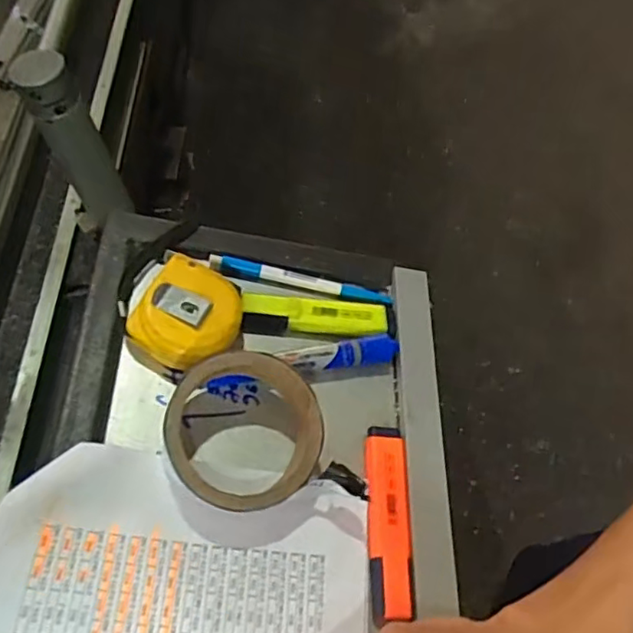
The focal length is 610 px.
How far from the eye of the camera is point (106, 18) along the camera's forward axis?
1.497 metres

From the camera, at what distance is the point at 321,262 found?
1.548ft

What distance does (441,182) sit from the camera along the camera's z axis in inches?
81.94

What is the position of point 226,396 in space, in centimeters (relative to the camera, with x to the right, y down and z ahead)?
(-5.9, 5.3, 40.0)

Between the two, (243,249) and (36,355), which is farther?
(36,355)

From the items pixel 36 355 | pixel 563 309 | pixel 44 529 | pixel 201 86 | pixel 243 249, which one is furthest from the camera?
pixel 201 86

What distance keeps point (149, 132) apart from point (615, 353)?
134.1cm

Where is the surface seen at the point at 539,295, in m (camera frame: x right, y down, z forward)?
(0.584, -0.055, 1.587)

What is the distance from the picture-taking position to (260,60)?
189.7 cm

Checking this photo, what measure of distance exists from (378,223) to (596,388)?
0.705m

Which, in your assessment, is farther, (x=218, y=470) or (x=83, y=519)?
(x=218, y=470)

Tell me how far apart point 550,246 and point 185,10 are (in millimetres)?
1262

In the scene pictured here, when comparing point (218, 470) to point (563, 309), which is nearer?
point (218, 470)

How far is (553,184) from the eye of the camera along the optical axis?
1.915 m

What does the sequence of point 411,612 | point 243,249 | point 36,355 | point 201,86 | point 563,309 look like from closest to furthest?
point 411,612
point 243,249
point 36,355
point 563,309
point 201,86

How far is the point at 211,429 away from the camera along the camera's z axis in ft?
1.274

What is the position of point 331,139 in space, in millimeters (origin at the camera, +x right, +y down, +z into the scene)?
(50, -586, 2014)

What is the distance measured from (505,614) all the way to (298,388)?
17.3 cm

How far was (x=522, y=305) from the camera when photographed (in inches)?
61.42

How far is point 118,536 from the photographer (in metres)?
0.334

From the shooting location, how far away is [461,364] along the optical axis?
4.811 feet

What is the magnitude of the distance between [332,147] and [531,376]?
102.8 centimetres

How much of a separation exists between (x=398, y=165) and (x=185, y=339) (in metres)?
1.801
